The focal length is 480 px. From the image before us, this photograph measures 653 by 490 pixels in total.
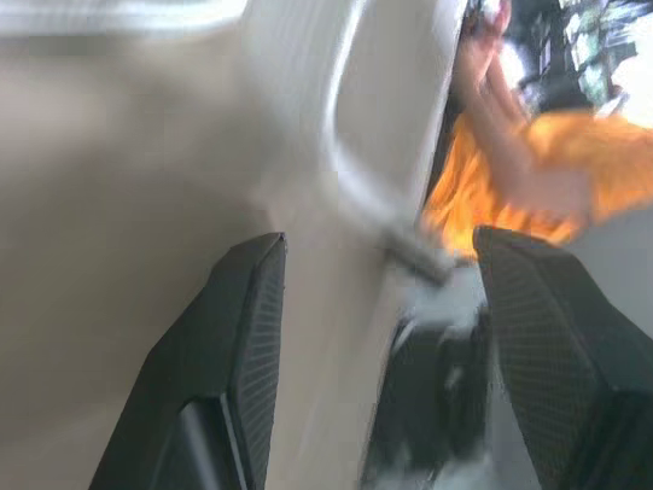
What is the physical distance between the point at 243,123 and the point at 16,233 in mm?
50

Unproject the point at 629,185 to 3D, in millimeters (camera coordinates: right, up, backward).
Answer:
(544, 107, -826)

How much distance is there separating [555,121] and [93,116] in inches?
38.29

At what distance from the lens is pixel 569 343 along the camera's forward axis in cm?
6.5

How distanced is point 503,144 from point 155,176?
891 millimetres

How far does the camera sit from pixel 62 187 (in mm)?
72

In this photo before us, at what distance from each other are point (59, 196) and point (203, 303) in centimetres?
2.7

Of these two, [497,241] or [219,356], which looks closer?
[219,356]

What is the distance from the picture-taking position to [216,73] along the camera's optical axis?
97 mm

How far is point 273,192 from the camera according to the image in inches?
4.25

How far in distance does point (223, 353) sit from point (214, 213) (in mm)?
34

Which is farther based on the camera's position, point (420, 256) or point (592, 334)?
point (420, 256)

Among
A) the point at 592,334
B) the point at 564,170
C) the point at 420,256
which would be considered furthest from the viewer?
the point at 564,170

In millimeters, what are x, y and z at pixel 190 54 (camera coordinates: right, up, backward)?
(-27, 37, -92)

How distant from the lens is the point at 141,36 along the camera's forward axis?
8.4 cm

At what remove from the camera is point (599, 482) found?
0.063 meters

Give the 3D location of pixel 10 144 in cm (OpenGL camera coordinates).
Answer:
(-4.5, 1.4, -6.7)

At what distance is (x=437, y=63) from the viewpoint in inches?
8.53

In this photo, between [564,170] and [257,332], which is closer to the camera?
[257,332]

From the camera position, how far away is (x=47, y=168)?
0.233 feet

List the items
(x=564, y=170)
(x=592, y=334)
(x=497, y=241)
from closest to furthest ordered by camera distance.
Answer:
(x=592, y=334)
(x=497, y=241)
(x=564, y=170)

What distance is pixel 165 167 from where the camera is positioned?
8.4 centimetres

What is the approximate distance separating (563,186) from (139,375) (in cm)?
92.3
